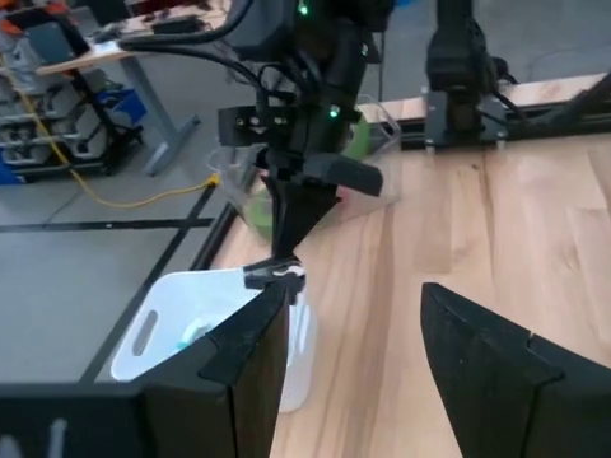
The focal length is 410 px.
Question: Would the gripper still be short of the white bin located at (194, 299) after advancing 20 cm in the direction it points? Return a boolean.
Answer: True

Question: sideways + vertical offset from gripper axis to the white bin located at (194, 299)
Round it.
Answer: Left 0.17 m; down 0.20 m

